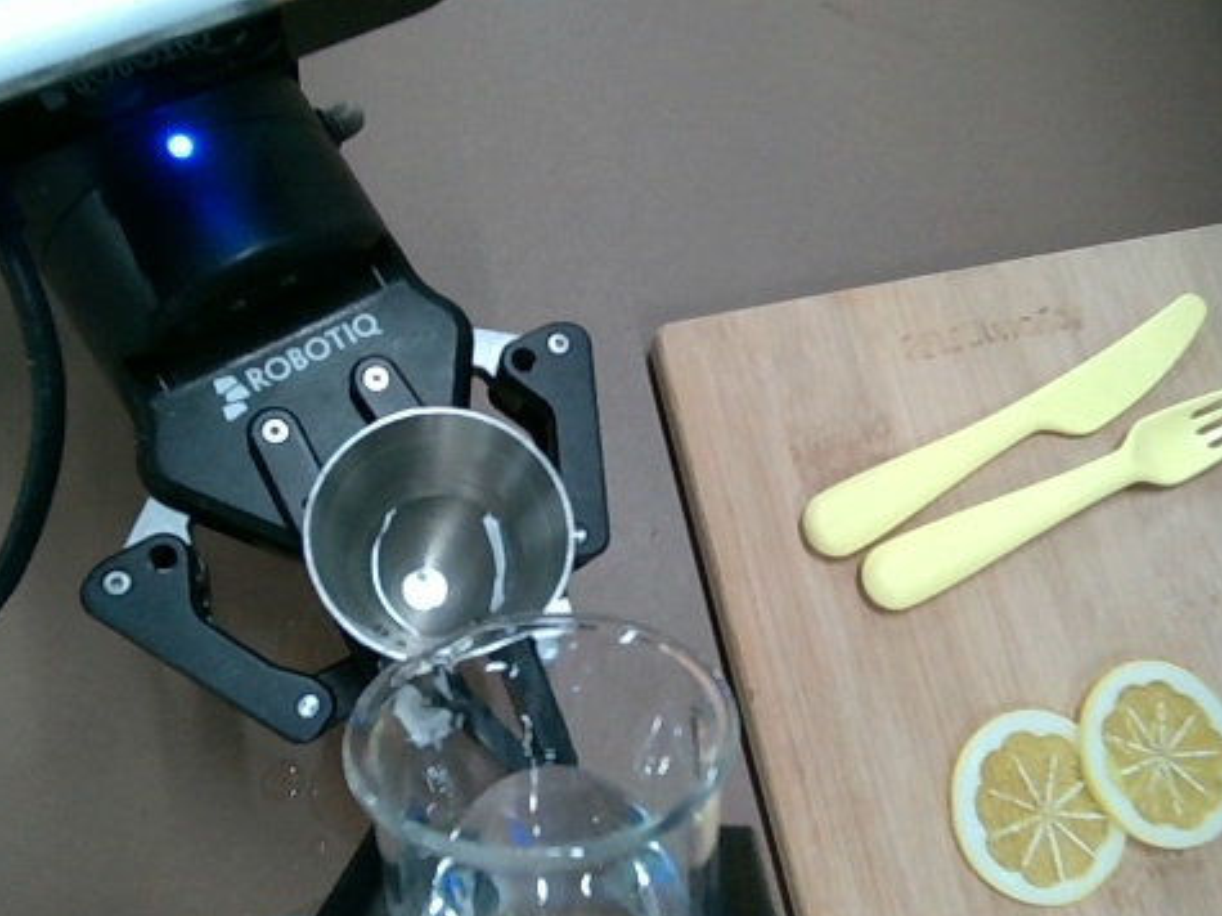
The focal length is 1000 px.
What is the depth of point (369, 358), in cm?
18.7
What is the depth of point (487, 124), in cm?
36.6
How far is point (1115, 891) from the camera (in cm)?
30.8
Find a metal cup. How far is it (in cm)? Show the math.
Location: (436, 541)
Endpoints: (306, 568), (562, 481)
Size in the image = √((562 − 306)² + (568 − 481)²) = 270 px
Physical size ≈ 4.7 cm
Distance = focal length × physical size ÷ size in the image = 1000 × 4.7 ÷ 270 = 17.4 cm
